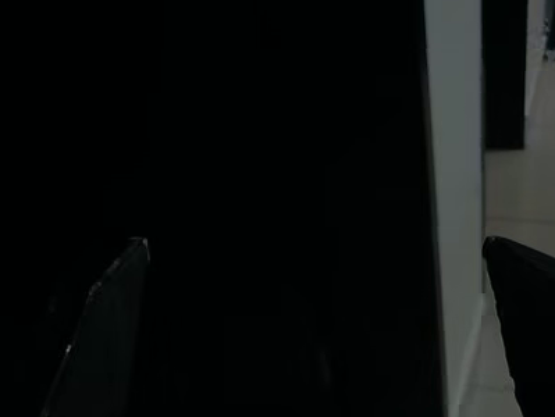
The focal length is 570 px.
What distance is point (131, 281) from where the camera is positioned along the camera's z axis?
10.1 centimetres

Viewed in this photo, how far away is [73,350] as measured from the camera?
0.077 m

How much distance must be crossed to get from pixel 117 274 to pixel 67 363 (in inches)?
0.80

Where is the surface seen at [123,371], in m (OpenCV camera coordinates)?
(-0.026, 0.028, 0.098)

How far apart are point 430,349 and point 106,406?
0.702m

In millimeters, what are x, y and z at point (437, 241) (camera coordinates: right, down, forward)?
(181, 37, 646)

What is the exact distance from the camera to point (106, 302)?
0.088 m

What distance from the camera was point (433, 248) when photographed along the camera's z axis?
0.648 meters

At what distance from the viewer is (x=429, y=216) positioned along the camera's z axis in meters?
0.625

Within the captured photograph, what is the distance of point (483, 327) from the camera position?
109.8 cm

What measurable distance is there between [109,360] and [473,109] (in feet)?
2.589

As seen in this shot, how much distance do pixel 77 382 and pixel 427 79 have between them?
0.522 meters

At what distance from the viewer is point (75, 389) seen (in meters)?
0.076

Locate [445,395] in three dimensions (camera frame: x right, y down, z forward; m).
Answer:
(0.232, 0.258, 0.788)

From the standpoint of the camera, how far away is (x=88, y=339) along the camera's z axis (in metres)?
0.081

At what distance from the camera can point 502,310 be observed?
0.342 ft

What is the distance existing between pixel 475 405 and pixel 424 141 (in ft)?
1.929

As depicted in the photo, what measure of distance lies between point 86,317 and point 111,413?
19mm
